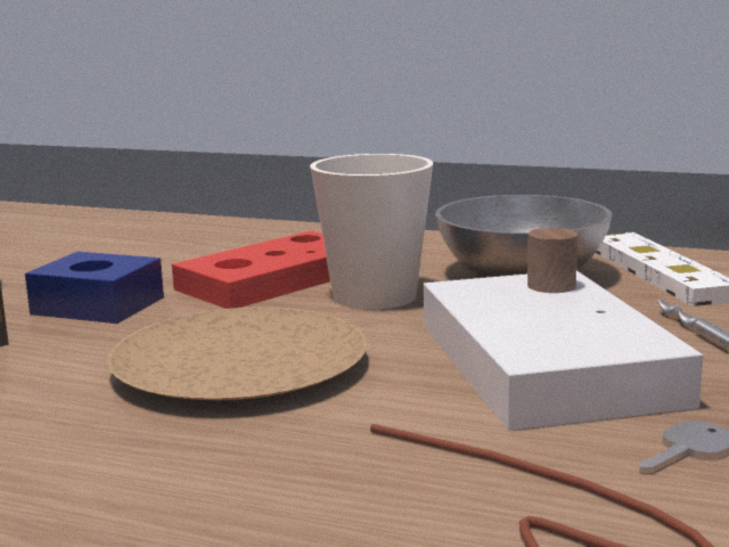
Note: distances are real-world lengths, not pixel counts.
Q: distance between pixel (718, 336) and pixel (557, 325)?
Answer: 9.8 cm
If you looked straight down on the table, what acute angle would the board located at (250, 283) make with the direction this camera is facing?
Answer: 47 deg
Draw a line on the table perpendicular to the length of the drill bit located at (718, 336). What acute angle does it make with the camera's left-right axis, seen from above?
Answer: 13 deg
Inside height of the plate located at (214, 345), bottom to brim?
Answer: 0.8 cm
